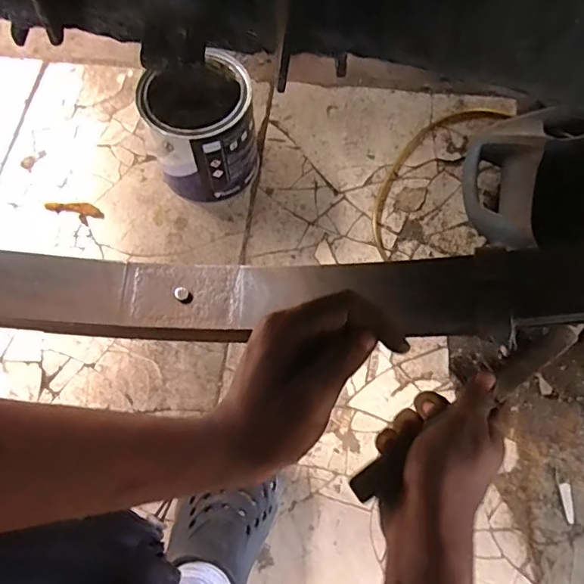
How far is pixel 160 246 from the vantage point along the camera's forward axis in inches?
29.42

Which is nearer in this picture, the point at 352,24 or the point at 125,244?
the point at 352,24

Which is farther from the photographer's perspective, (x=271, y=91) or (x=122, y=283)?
(x=271, y=91)

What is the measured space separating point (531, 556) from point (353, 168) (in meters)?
0.565

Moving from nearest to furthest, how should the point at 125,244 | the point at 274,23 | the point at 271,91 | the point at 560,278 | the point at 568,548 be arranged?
the point at 274,23, the point at 560,278, the point at 568,548, the point at 125,244, the point at 271,91

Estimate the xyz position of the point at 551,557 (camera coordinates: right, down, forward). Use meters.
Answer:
(0.304, 0.311, 0.602)

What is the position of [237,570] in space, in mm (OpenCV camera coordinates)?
(-56, 285, 528)

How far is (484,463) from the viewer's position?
1.112ft

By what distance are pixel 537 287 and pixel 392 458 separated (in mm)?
188

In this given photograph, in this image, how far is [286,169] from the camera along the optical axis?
0.797 metres

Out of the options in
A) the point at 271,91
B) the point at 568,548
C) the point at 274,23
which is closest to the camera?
the point at 274,23

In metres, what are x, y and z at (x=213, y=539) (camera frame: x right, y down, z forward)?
(-0.082, 0.259, 0.537)

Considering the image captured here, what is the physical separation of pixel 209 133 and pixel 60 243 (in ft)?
0.925

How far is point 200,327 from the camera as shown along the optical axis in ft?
1.487

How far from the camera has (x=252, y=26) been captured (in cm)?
17.0

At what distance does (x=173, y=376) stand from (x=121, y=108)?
453mm

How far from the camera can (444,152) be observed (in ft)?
2.602

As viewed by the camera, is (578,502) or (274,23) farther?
(578,502)

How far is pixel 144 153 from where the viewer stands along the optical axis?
0.795 metres

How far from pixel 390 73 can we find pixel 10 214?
63.5 cm

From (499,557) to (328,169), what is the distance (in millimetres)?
566

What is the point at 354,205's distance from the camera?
771 mm

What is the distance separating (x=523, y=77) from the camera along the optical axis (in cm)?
18.9
